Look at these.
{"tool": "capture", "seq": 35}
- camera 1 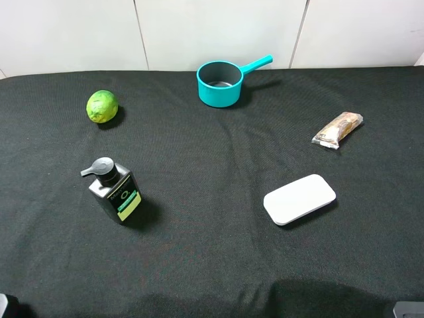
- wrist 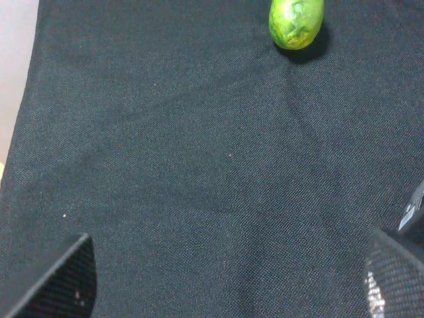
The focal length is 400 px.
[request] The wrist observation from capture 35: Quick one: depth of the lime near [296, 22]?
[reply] About 44 cm
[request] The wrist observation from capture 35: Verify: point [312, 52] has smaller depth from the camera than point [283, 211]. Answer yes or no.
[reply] No
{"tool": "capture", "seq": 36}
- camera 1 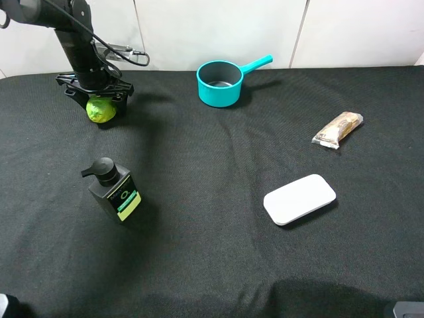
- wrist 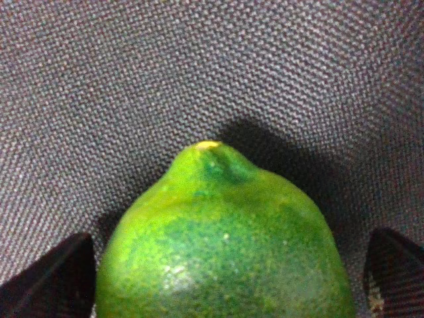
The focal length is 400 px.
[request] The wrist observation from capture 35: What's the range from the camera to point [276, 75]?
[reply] About 47 cm
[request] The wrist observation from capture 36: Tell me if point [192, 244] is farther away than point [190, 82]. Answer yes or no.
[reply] No
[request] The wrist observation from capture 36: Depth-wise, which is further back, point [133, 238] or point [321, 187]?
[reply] Point [321, 187]
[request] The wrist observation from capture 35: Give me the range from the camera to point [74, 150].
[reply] About 43 cm
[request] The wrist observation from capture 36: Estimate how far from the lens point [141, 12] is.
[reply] About 11 cm
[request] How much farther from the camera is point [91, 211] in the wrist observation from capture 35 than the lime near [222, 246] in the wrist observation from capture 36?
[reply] 32 cm
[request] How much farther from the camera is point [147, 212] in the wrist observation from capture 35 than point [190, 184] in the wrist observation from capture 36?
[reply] 31 cm
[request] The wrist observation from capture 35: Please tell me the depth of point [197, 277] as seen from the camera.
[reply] About 36 cm
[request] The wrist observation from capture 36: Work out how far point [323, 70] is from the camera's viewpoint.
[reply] About 11 cm
